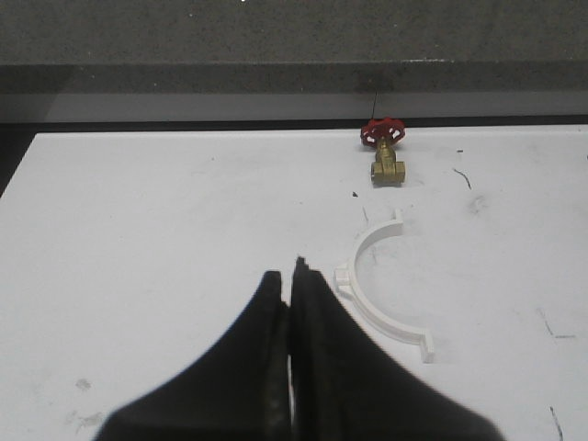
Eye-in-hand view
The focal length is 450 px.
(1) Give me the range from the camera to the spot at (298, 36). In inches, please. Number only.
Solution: 20.9
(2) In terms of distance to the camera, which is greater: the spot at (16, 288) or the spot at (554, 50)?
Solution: spot at (554, 50)
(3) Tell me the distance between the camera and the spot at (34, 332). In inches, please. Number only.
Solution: 15.3
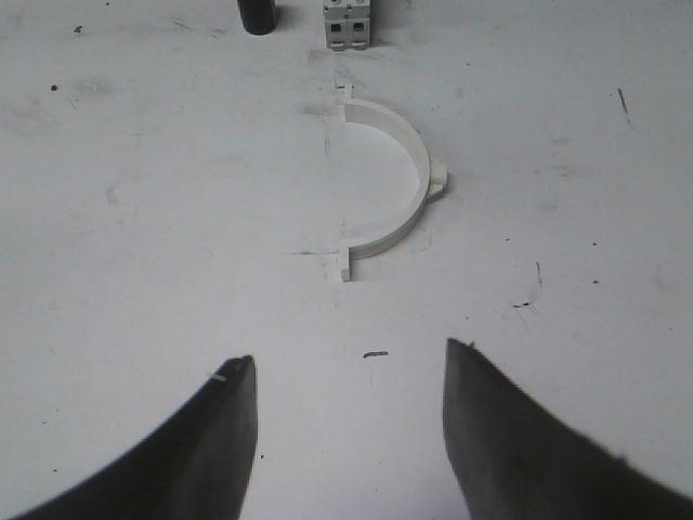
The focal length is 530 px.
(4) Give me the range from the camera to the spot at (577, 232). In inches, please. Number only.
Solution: 14.1
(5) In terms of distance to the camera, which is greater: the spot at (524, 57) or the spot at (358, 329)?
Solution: spot at (524, 57)
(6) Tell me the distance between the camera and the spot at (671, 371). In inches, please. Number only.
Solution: 12.4
